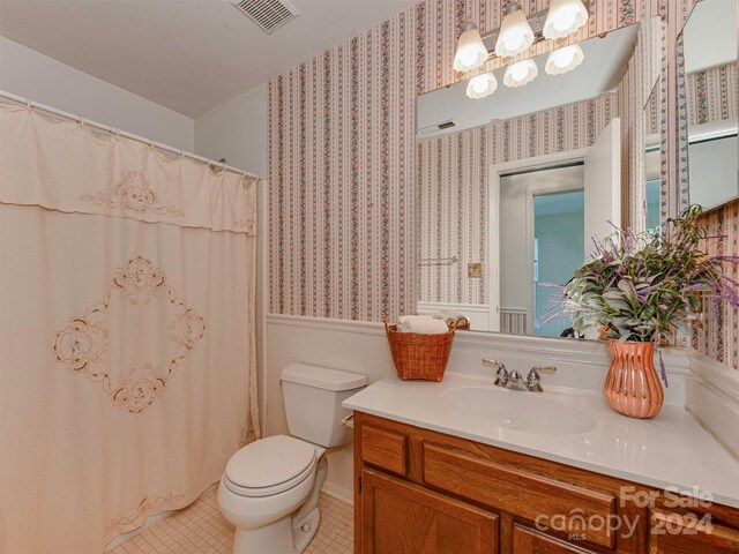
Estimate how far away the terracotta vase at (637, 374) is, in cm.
95.8
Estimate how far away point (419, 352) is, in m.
1.302
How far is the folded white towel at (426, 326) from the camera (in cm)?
132.6
